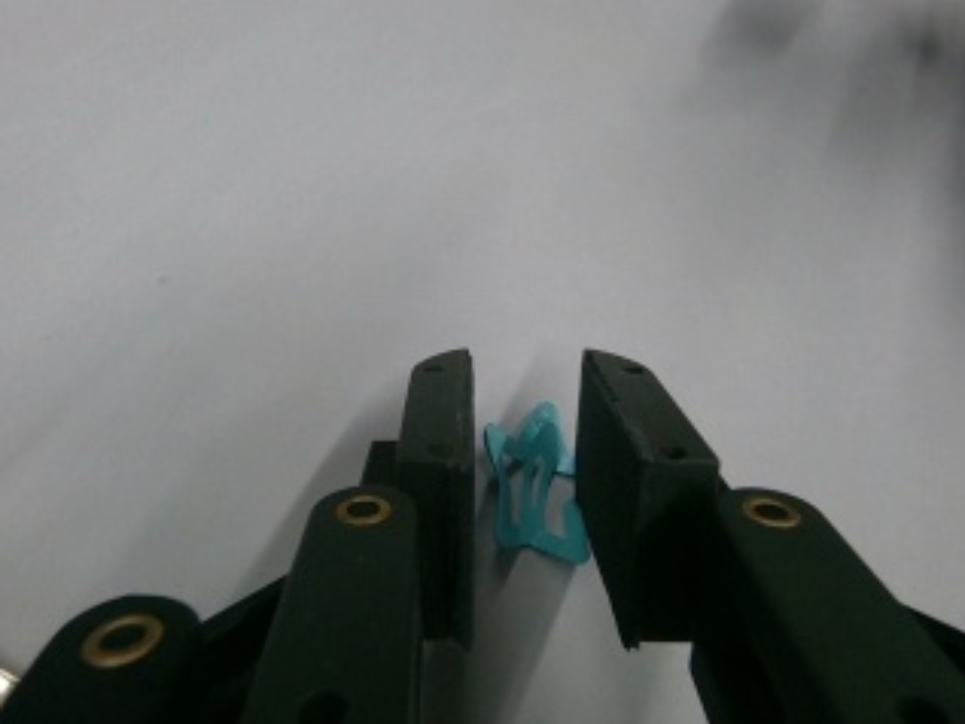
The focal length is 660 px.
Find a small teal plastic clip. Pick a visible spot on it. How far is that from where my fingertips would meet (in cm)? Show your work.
Where the fingertips would meet: at (528, 403), depth ≈ 11.2 cm
Small teal plastic clip: at (531, 488), depth ≈ 11.0 cm
Ahead = object depth − fingertip depth = 11.0 − 11.2 = -0.2 cm
Right of the fingertips ≈ 0.0 cm
Down from the fingertips ≈ 1.4 cm
Distance = √(ahead² + right² + down²) = √((-0.2)² + 0.0² + 1.4²) = 1.4 cm
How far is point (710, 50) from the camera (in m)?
0.20
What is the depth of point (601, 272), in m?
0.14
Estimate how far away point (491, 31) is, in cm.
18.6
